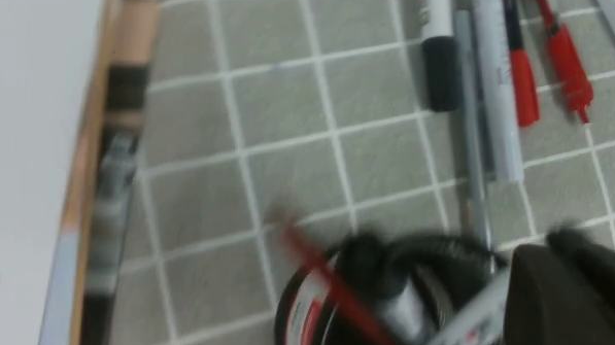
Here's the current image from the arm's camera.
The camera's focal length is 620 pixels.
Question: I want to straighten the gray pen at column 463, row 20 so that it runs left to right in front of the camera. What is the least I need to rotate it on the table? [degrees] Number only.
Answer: 86

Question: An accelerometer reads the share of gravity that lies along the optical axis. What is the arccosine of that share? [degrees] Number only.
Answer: 14

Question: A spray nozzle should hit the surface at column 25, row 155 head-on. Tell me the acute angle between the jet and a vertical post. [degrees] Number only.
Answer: 3

